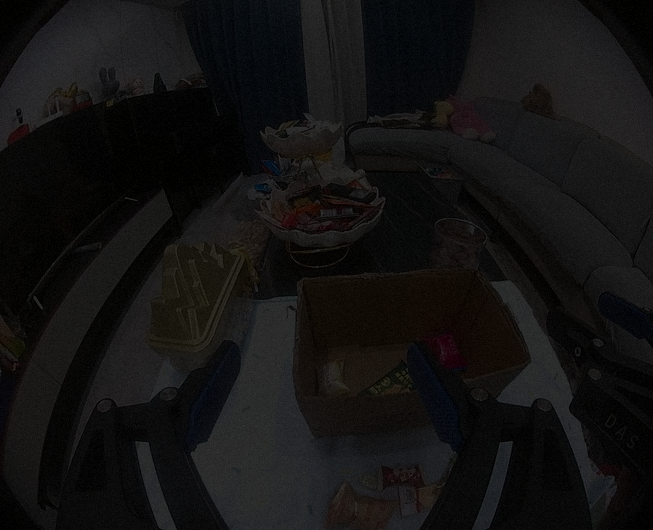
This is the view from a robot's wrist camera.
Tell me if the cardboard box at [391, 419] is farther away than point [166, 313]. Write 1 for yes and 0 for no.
0
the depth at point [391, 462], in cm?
Close to 24.7 centimetres.
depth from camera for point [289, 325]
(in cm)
It's roughly 43.3 centimetres from the lens.
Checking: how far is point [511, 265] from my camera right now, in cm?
Somewhere near 107.3 centimetres.
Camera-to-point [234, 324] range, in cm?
37.2 centimetres or so.
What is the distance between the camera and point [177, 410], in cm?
6.5 centimetres or so.
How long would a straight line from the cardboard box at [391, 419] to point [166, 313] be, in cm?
I'd say 29.8 centimetres.
